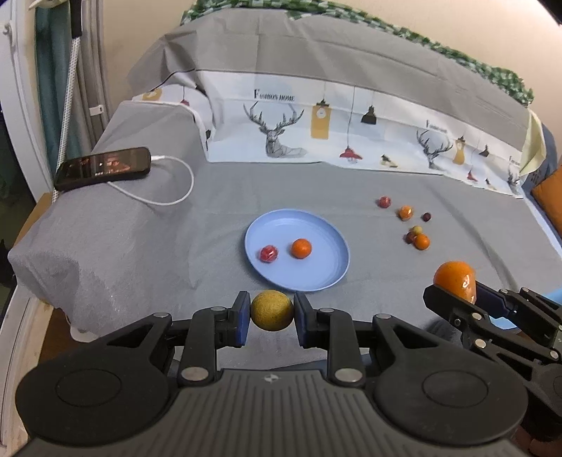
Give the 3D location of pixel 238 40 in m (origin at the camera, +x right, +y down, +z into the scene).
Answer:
(-0.104, -0.567, 0.606)

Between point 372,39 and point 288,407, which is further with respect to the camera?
point 372,39

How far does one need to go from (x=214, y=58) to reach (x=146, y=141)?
1.323 feet

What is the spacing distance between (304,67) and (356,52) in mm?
178

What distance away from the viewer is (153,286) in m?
0.311

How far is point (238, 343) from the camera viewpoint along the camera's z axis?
99 millimetres

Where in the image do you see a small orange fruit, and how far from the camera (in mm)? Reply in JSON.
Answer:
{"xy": [301, 248], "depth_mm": 474}

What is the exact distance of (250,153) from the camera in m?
0.720

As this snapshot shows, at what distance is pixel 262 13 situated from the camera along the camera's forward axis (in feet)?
1.879

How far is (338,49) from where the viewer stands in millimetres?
635

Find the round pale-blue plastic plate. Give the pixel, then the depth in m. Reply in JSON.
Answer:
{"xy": [337, 262], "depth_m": 0.484}

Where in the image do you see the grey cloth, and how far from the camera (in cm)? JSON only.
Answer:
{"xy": [210, 218], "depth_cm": 52.4}

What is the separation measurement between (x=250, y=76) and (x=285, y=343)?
2.305 feet

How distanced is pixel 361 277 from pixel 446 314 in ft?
1.108

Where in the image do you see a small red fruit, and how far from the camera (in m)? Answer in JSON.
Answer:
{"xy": [269, 253], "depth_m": 0.457}

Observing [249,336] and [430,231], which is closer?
[249,336]

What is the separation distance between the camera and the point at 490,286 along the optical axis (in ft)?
1.587

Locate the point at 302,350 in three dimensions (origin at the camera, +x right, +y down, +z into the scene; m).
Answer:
(0.044, 0.178, 0.372)

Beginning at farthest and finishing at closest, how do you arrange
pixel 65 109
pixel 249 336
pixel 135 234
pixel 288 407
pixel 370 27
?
pixel 370 27 > pixel 65 109 > pixel 249 336 > pixel 135 234 > pixel 288 407

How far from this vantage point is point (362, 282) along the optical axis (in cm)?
46.6

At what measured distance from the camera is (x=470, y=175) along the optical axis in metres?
0.865

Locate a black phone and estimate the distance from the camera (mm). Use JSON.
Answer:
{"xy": [104, 168], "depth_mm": 327}
